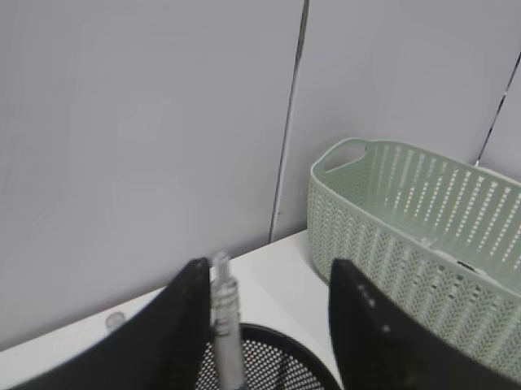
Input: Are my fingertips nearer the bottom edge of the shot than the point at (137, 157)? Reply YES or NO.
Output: YES
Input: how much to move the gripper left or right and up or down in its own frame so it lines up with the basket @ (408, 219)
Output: right 14.6 cm / down 11.0 cm
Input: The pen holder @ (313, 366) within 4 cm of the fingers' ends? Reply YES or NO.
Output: NO
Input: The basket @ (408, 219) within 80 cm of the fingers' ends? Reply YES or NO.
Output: YES
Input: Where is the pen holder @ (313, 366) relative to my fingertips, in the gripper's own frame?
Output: right 1.9 cm / down 5.6 cm / forward 2.5 cm
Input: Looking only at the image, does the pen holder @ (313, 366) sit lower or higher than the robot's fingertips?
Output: lower
